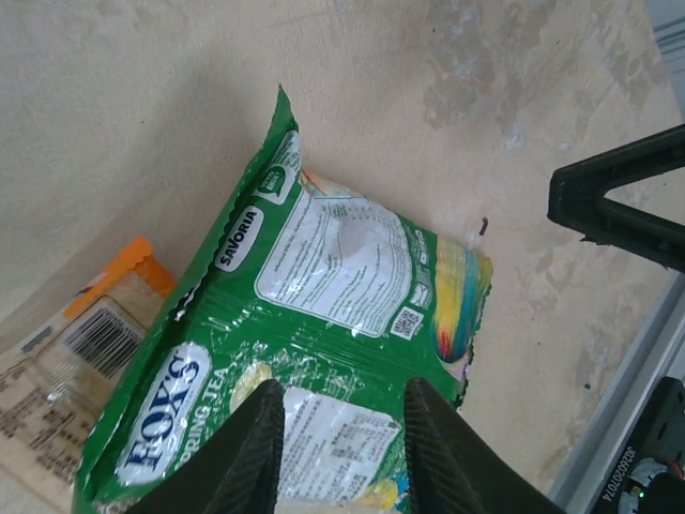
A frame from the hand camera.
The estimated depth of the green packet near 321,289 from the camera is 13.7 centimeters.
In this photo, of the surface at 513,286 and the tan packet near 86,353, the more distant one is the surface at 513,286.
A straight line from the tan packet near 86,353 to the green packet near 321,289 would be 7.6 centimeters long.
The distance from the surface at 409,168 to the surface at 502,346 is 11.9 centimeters.
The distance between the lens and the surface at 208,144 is 15.7 centimeters.
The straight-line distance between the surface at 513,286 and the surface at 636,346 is 15.4 centimeters.
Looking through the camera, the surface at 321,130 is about 17.9 centimeters away.
